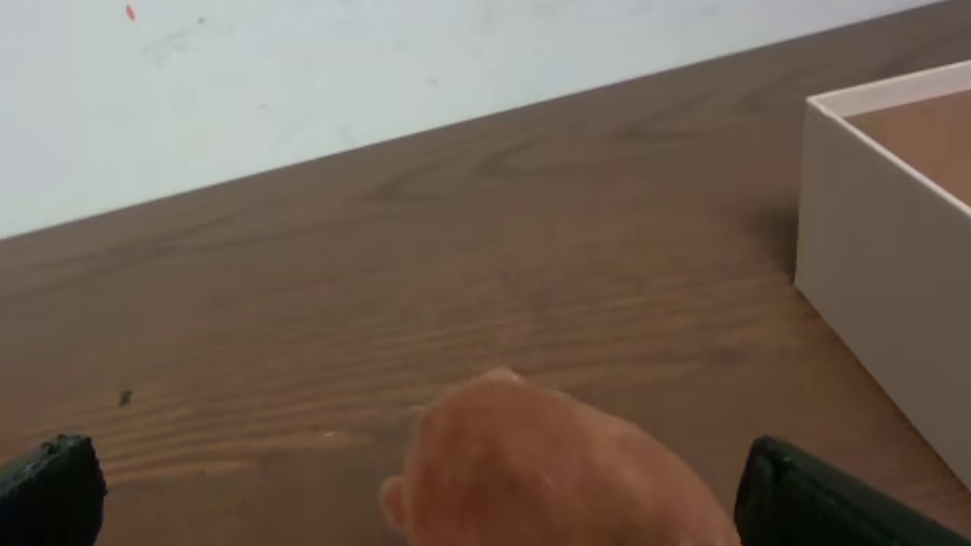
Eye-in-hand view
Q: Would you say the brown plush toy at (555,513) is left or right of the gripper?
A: Looks like right.
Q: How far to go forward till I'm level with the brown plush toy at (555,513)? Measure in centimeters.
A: The brown plush toy at (555,513): 5.8 centimetres.
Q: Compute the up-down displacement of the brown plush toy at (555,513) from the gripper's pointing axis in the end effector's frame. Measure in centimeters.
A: Looks like 7.4 centimetres down.
